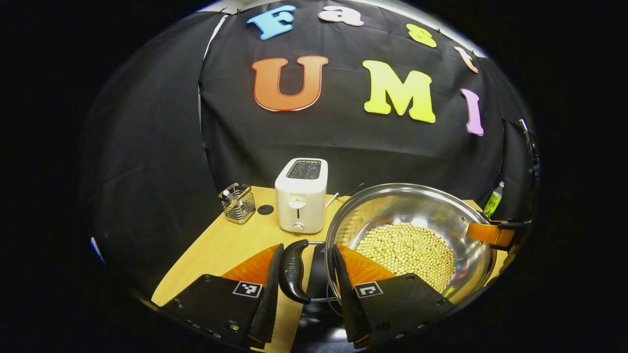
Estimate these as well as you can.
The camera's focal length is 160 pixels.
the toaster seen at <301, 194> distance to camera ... 0.318 m.
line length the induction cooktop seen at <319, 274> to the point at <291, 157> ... 0.479 m.
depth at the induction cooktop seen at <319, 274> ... 0.230 m.
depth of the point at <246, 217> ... 0.390 m.
